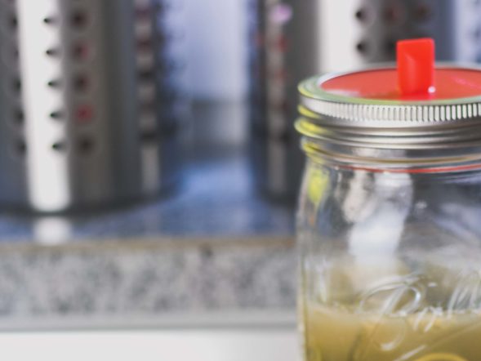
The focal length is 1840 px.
### camera to the red plastic spout cap distance pls
(in centimetres)
Its depth is about 72.4 cm.

### Say the depth of the spot at (456,177). (in centimetres)
Close to 73.0 cm.

### What's the range from the camera to the red jar lid at (419,102) (centimetres)?
69.8 cm from the camera.

### Find the distance between the spot at (418,283) and the camera. (in centimetres)
I'd estimate 73.9 cm.

### Report the point-to-point distance between the red plastic spout cap at (416,67) and the spot at (313,109). (in centimetres)
Best guess: 4.4 cm.

### Between the spot at (73,101) and the spot at (313,109), which is nearer the lens?
The spot at (313,109) is nearer.

### What distance is there between the red jar lid at (419,102) and the spot at (418,283) (centimetres)?
I'd say 7.7 cm.

### Could you tell me how far apart the spot at (73,101) and the spot at (456,177) really are (centimetres)?
Close to 28.5 cm.

